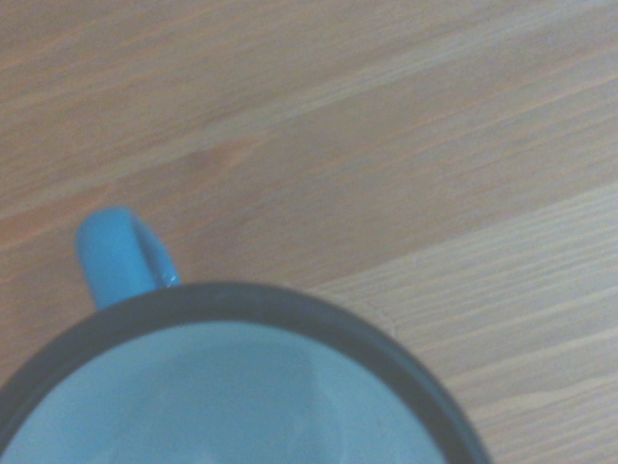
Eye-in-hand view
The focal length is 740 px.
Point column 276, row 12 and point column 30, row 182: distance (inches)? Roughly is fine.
3 inches

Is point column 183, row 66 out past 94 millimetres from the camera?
Yes

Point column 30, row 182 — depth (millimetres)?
204 millimetres

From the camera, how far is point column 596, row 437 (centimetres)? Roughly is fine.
19 centimetres

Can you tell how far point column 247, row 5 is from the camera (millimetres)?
212 millimetres

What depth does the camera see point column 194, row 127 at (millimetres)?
206 millimetres

